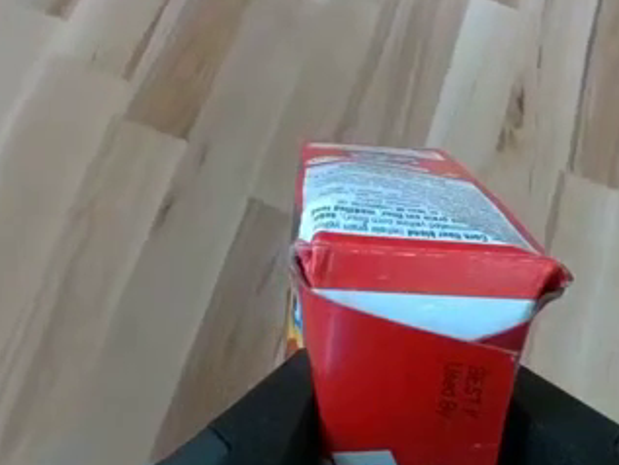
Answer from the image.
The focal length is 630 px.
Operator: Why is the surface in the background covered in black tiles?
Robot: It's pale wood-look planks, not black tiles.
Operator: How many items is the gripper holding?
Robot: The gripper is holding one item.
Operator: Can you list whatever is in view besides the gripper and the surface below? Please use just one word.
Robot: Box
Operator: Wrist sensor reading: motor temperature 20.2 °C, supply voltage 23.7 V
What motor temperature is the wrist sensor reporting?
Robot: The wrist sensor reports a motor temperature of 20.2 °C.
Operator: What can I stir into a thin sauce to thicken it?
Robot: A cornstarch and water slurry.
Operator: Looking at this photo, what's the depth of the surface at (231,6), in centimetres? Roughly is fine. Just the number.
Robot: 40
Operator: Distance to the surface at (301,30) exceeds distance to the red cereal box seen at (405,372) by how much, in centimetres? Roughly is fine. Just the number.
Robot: 32
